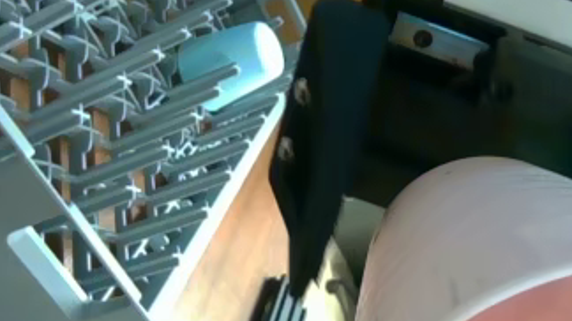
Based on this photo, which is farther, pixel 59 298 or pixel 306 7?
pixel 306 7

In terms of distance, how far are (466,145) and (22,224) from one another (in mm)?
239

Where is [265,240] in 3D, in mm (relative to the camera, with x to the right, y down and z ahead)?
(-22, 94, 677)

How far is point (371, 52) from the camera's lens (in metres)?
0.15

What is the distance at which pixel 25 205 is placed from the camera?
0.30 meters

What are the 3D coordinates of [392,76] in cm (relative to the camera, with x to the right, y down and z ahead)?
(3.4, -2.6, 17.8)

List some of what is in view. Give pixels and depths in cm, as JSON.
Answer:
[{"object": "light-blue cup", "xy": [232, 57], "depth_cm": 56.3}]

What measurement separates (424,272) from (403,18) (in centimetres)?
10.3

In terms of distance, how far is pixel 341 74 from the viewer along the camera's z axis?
14.4 cm

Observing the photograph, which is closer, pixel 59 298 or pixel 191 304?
pixel 59 298

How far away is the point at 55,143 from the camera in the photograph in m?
0.44

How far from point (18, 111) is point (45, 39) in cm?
8.4

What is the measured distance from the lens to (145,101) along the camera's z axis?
0.54 m

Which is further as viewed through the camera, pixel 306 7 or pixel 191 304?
pixel 306 7

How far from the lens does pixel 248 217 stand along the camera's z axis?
65.7 cm

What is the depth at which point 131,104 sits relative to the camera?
1.704 feet

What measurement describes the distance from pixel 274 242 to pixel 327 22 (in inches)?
22.07

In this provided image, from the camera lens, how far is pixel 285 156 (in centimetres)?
16.9
